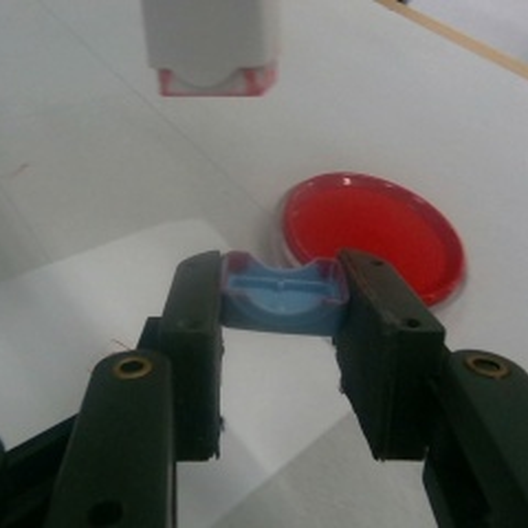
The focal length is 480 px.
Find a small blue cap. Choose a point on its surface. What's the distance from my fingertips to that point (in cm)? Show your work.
Where the fingertips would meet: pixel (274, 300), depth ≈ 11.2 cm
Small blue cap: pixel (282, 295), depth ≈ 8.4 cm
Forward = object depth - fingertip depth = 8.4 - 11.2 = -2.8 cm
Right of the fingertips ≈ -0.1 cm
Down from the fingertips ≈ -0.3 cm
Distance = sqrt(forward^2 + right^2 + down^2) = sqrt((-2.8)^2 + (-0.1)^2 + (-0.3)^2) = 2.8 cm
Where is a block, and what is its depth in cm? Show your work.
Pixel: (212, 45)
Edge pixels: (148, 48), (278, 48)
Apparent size = 278 - 148 = 130 px
Actual size ≈ 2.5 cm
Depth = focal length * actual size / apparent size = 480 * 2.5 / 130 = 9.2 cm
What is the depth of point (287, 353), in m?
0.163
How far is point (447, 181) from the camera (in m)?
0.253
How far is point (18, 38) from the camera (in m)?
0.284
